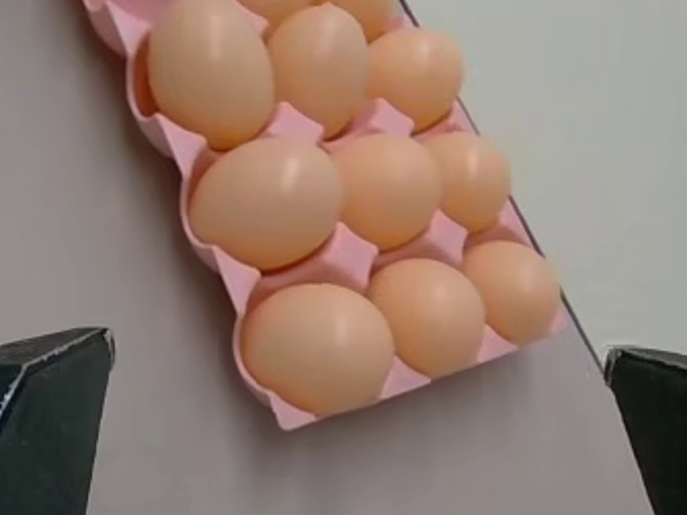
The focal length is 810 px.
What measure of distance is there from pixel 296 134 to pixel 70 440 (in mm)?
203

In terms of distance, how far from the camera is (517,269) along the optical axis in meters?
0.29

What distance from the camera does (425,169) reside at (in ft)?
0.91

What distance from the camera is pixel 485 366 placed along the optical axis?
31.6cm

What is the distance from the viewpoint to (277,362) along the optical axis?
23.1cm

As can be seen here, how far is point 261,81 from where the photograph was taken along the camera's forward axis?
0.27 m

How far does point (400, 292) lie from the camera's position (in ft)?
0.85

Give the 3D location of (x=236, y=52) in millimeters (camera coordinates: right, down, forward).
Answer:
(-34, -65, 261)

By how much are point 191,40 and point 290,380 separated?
11.2 centimetres

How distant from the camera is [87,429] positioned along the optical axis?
92 millimetres

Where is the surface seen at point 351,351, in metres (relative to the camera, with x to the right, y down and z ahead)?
(0.002, 0.027, 0.232)

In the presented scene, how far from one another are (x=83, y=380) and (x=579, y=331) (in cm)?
29.4

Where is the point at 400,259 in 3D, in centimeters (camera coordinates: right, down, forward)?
(2.0, 0.1, 28.2)

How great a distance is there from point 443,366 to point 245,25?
12.8cm

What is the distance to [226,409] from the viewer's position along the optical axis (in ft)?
0.82

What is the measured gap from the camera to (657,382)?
9.2 centimetres

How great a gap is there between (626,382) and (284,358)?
0.465ft

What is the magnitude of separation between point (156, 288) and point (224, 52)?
7.8 cm
